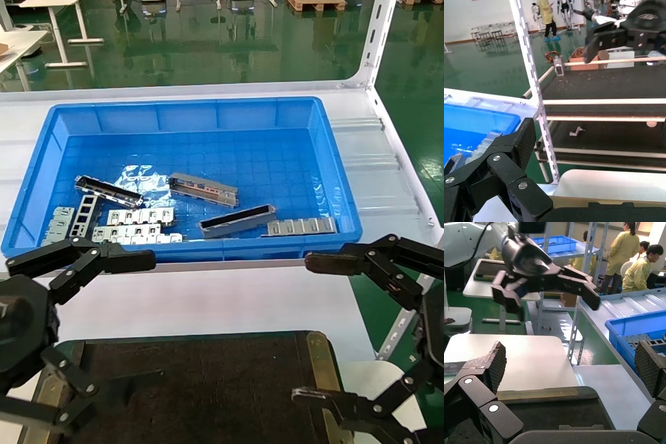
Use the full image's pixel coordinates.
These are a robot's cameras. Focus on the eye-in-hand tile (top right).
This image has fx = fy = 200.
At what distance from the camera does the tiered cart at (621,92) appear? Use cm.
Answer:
123
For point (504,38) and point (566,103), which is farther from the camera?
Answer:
point (504,38)
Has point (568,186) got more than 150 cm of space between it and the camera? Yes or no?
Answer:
No.
